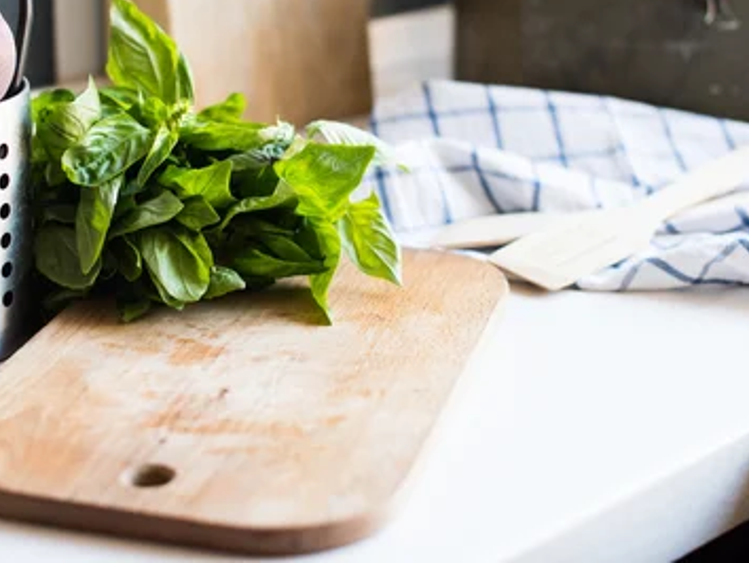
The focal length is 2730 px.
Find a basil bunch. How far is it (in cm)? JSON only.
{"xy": [191, 187], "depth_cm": 140.6}
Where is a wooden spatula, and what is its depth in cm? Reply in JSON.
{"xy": [633, 221], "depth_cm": 158.4}
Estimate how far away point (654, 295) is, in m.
1.51
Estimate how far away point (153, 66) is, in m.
1.47
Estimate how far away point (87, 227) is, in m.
1.39
